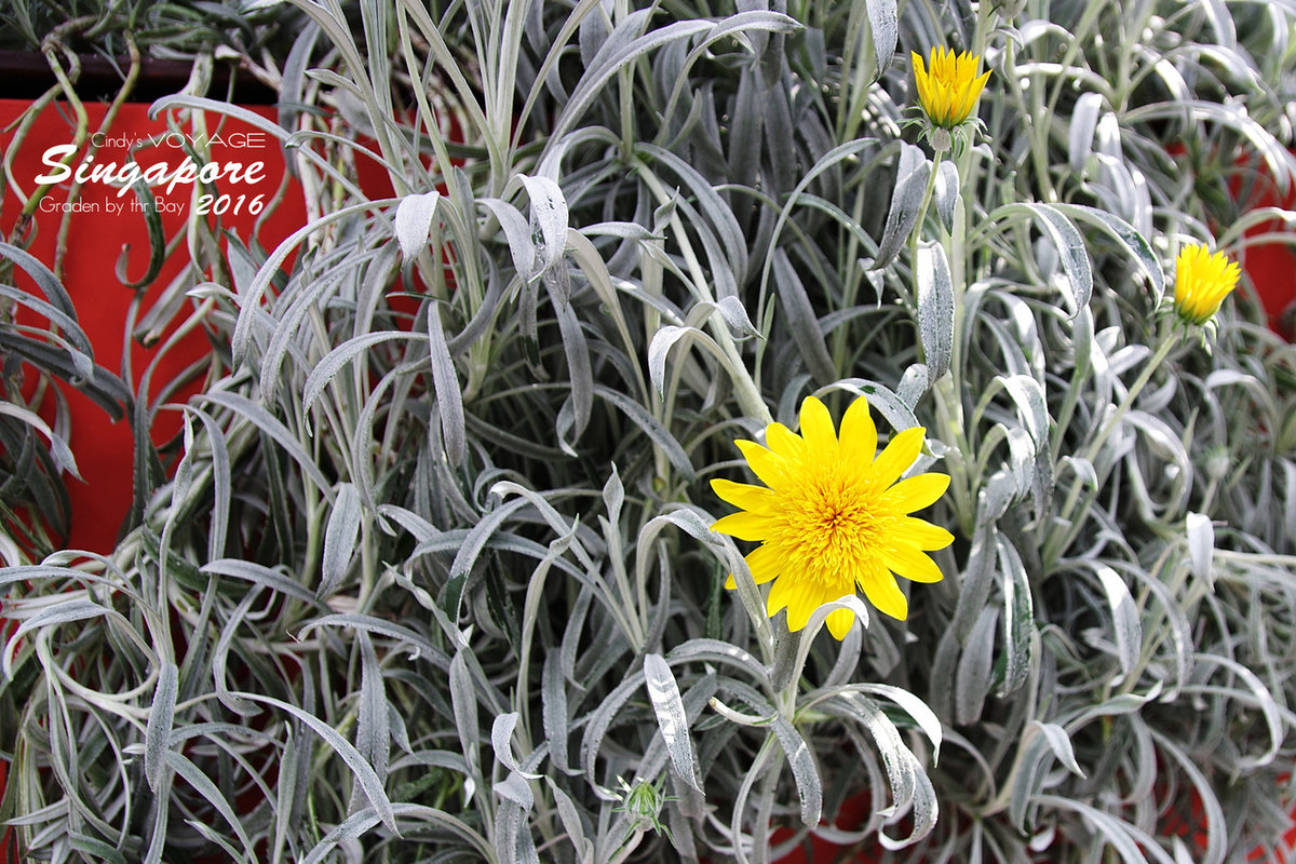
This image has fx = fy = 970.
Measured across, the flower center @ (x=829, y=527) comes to 3.1 centimeters.
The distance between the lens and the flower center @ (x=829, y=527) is 27.9 centimeters.
